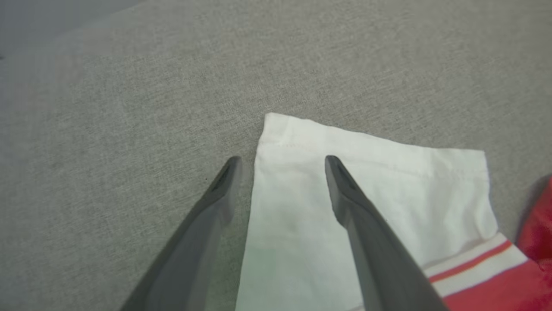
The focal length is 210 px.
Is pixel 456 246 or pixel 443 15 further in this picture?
pixel 443 15

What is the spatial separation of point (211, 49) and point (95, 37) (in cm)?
8.8

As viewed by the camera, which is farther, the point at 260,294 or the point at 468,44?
the point at 468,44

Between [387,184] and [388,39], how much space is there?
0.325 feet

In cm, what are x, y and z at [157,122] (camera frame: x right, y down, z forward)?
(-7.2, -1.6, 12.7)

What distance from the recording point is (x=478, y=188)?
0.391 feet

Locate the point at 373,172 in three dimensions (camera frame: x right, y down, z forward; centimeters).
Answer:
(5.8, 1.4, 12.3)

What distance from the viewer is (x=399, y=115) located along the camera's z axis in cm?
13.0

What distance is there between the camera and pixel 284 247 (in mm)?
114

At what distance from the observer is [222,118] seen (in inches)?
5.03

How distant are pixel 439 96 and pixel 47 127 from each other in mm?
253

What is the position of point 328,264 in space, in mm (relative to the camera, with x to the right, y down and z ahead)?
(29, 63, 113)

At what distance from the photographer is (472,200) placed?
4.61 inches

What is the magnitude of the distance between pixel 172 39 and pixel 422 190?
187 millimetres

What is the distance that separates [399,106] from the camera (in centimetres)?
13.1

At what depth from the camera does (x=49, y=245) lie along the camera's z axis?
112mm

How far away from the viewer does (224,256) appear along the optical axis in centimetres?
11.2

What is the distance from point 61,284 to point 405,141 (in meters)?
0.215

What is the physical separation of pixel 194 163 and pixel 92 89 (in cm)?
8.8

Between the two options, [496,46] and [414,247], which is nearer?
[414,247]

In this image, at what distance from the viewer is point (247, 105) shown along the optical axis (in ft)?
0.426
